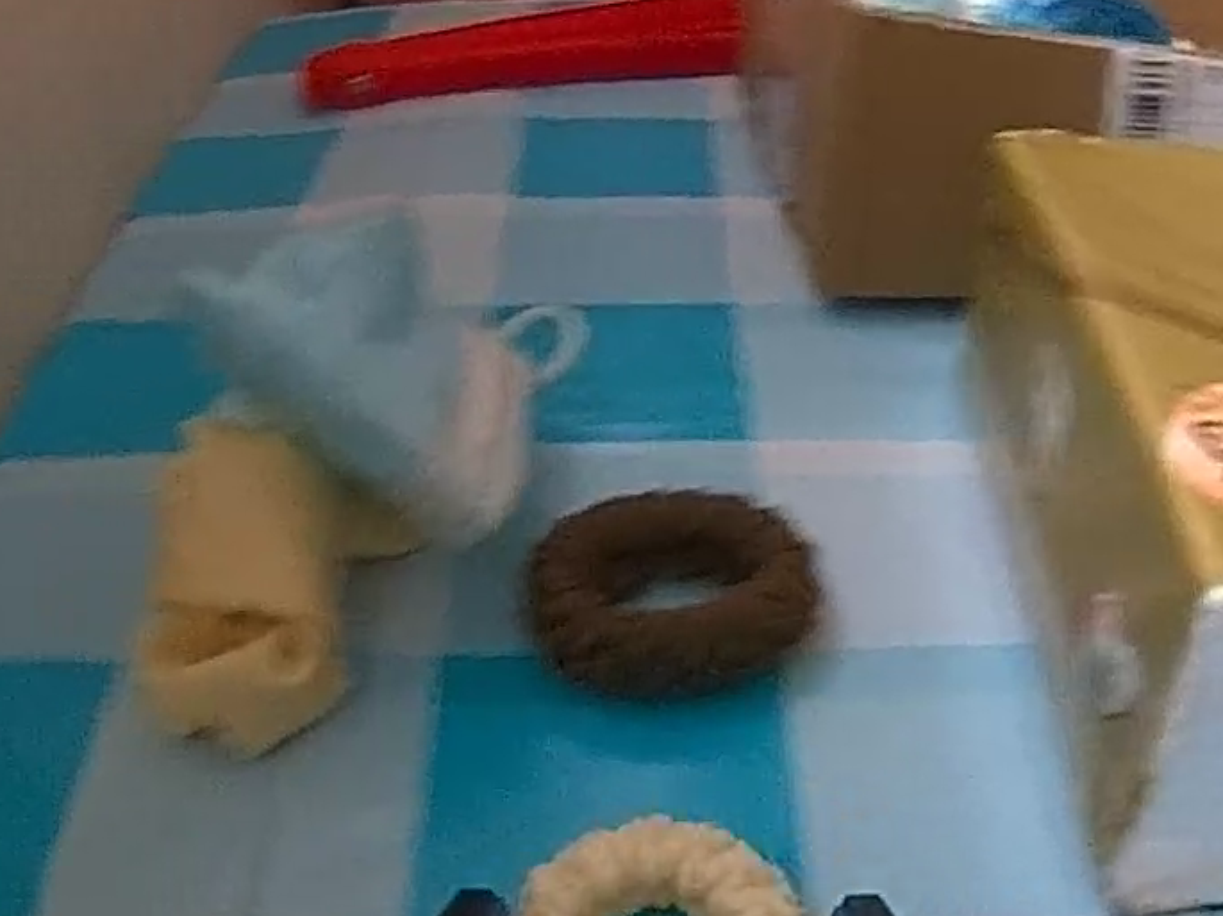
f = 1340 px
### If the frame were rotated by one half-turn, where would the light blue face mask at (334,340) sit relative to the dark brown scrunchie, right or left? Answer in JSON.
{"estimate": "right"}

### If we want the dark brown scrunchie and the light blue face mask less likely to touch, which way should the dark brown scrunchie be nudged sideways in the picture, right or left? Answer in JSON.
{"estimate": "right"}

